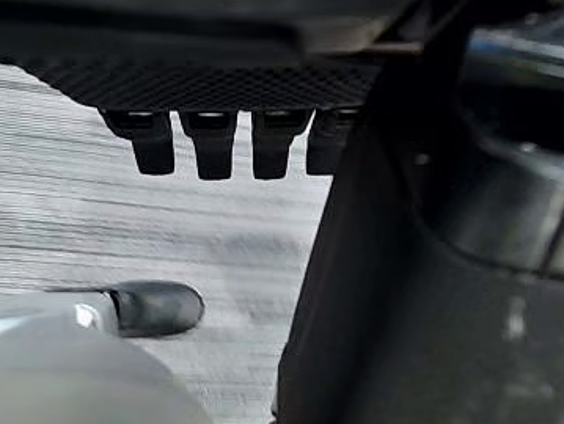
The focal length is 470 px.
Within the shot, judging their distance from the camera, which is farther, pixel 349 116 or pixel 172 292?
pixel 172 292

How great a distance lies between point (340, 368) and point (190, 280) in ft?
1.796

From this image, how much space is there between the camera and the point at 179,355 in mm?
563

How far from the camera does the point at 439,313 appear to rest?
0.045 metres

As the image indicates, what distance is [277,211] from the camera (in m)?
0.628

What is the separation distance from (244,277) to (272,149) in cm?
46.6

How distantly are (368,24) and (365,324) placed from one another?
0.032 meters

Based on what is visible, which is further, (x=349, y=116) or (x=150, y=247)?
(x=150, y=247)

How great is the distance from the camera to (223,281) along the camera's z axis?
59.3 centimetres

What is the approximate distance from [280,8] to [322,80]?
0.062 feet

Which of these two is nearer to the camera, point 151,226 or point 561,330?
point 561,330

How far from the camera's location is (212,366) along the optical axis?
0.570 m

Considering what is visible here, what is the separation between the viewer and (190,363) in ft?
1.852

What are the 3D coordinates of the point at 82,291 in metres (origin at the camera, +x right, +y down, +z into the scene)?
(-0.236, 0.094, 0.542)

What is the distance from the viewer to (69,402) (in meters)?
0.142

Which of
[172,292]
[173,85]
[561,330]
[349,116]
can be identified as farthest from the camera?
[172,292]

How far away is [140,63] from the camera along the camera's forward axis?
6.4cm

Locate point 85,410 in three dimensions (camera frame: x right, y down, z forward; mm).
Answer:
(-62, 62, 142)

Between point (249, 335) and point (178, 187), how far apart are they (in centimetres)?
20.7

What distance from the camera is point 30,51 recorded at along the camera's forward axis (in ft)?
0.198

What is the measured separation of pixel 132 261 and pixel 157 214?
6.6cm

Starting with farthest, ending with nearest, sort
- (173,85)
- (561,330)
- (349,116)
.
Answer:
(349,116) > (173,85) > (561,330)

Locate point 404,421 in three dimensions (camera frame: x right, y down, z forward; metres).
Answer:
(0.013, 0.022, 0.051)
